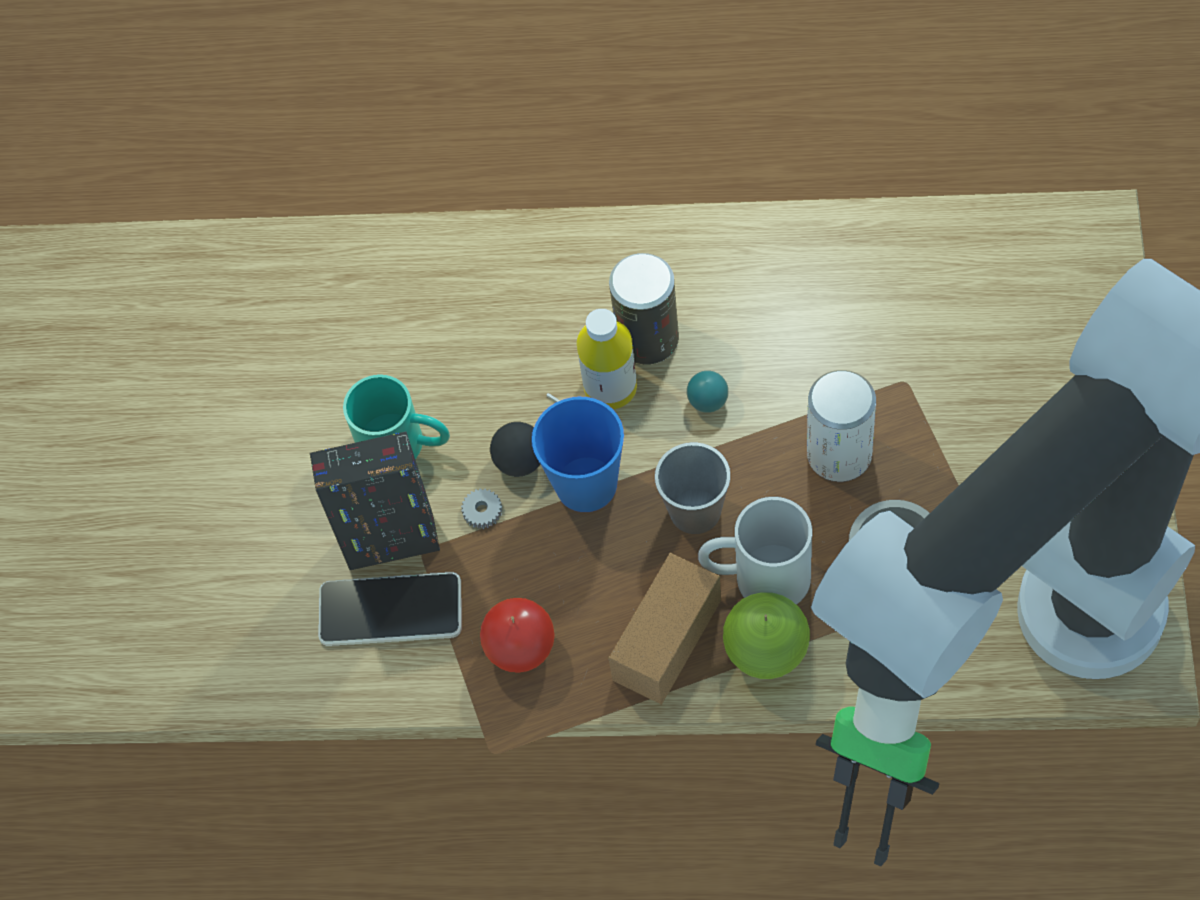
What's the distance from my viewpoint to the cup near x=580, y=451 in meters?
2.28 m.
i need the depth for the gear near x=481, y=516
Use meters.
2.26 m.
I'd like to know which is nearer the camera: the spot at x=163, y=297 or the spot at x=1036, y=187.
The spot at x=163, y=297.
What's the camera depth reading for the can near x=646, y=306 in meters?
2.23 m.
Estimate the camera's range to the mug near x=388, y=413. Use meters.
2.33 m.
Which has the larger depth value, the spot at x=906, y=751 or the spot at x=996, y=799?
The spot at x=996, y=799.
Checking: how far is the spot at x=688, y=711 from my camera right now in meters?
2.16 m.
